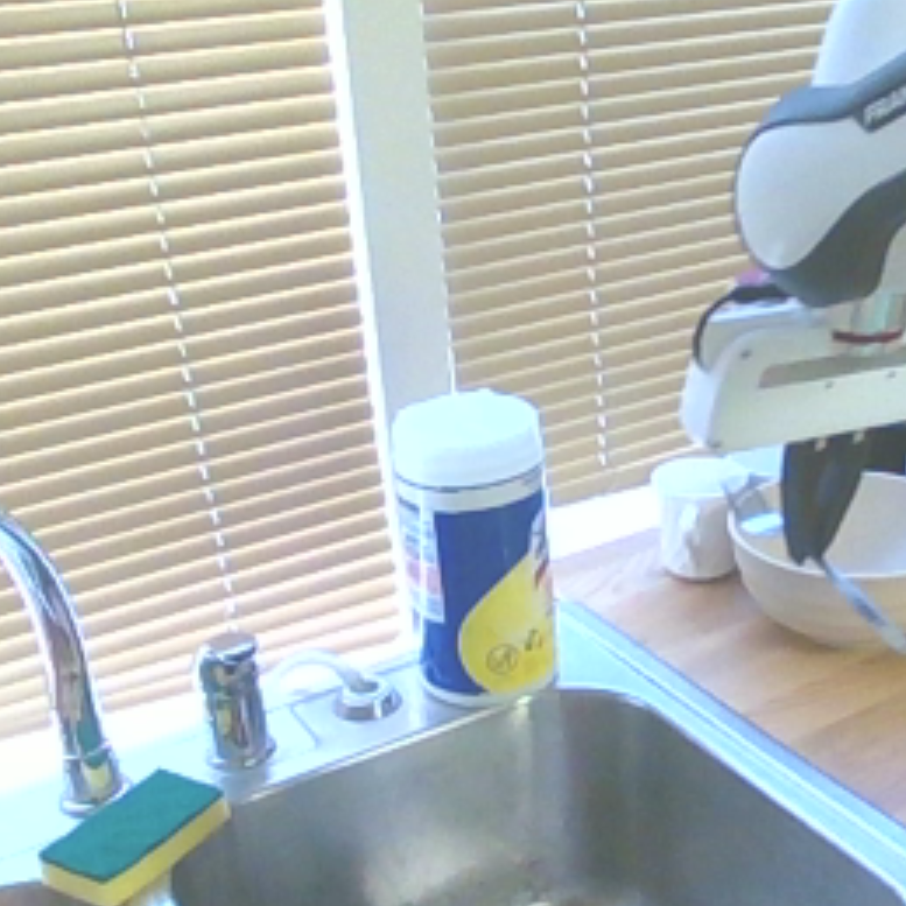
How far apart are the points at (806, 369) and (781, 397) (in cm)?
2.1
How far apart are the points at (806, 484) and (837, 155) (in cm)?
28.7
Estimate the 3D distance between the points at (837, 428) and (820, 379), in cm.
4.0
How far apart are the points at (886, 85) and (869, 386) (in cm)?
27.3
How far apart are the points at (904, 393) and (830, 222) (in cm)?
25.1
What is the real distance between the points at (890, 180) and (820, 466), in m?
0.29
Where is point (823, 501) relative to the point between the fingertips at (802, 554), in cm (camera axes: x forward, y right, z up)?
-2.8, 0.8, 3.4
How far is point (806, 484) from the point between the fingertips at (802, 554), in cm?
6.5
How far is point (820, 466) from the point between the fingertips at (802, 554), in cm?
7.4
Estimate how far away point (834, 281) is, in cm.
61.6
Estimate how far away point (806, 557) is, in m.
0.87
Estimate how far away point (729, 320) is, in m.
0.76
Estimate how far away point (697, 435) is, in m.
0.78
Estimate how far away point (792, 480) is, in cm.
84.8
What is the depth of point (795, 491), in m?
0.85
